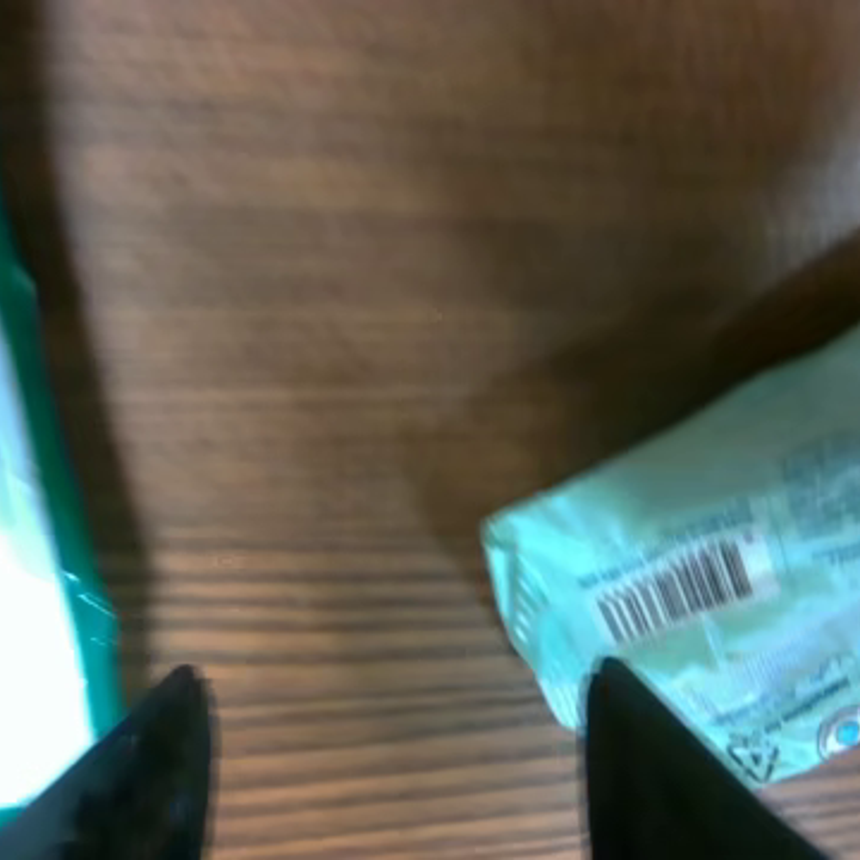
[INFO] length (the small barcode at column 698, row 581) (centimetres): 2.5
